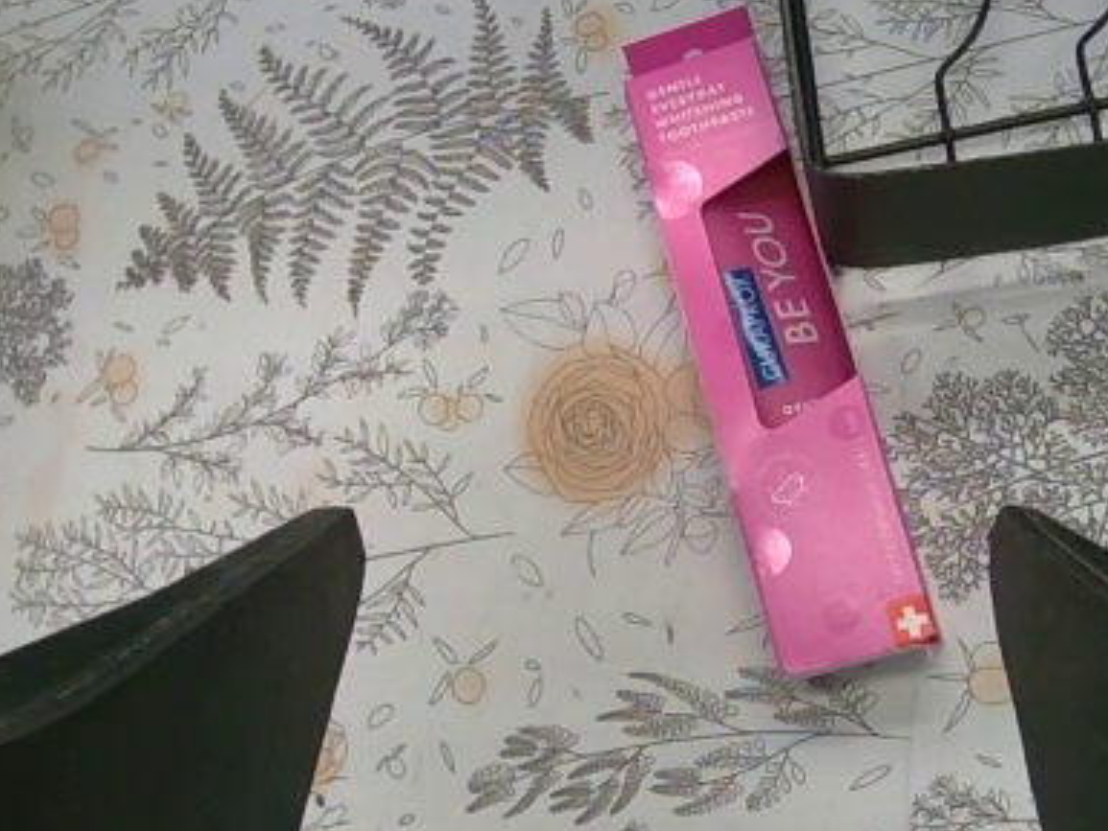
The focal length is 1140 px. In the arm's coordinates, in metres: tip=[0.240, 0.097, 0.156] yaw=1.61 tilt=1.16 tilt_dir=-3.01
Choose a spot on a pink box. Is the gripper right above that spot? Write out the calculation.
Pink box: pixel (841, 588)
Spot straight below the gripper: (779, 612)
Offset right in the image ≈ 0.014 m
Offset up in the image ≈ 0.005 m
Image right, in the arm's axes = (cos(yaw), sin(yaw)) = (cos(1.61), sin(1.61)) = (-0.039, 0.999)
Image up, in the arm's axes = (-sin(yaw), cos(yaw)) = (-0.999, -0.039)
Move = offset right · image right + offset up · image up = 0.014 · (-0.039, 0.999) + 0.005 · (-0.999, -0.039) = (-0.006, 0.014) m
Target = tip + move = (0.240, 0.097) + (-0.006, 0.014) = (0.234, 0.111) m
Distance to move = √((-0.006)² + 0.014²) = 0.015 m
Lined up (within 0.02 m)? 0.015 < 0.02, so yes
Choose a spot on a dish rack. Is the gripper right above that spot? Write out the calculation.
Dish rack: pixel (1028, 70)
Spot straight below the gripper: (779, 612)
Offset right in the image ≈ 0.069 m
Offset up in the image ≈ 0.148 m
Image right, in the arm's axes = (cos(yaw), sin(yaw)) = (cos(1.61), sin(1.61)) = (-0.039, 0.999)
Image up, in the arm's axes = (-sin(yaw), cos(yaw)) = (-0.999, -0.039)
Move = offset right · image right + offset up · image up = 0.069 · (-0.039, 0.999) + 0.148 · (-0.999, -0.039) = (-0.151, 0.063) m
Target = tip + move = (0.240, 0.097) + (-0.151, 0.063) = (0.089, 0.160) m
Distance to move = √((-0.151)² + 0.063²) = 0.164 m
Lined up (within 0.02 m)? 0.164 ≥ 0.02, so no
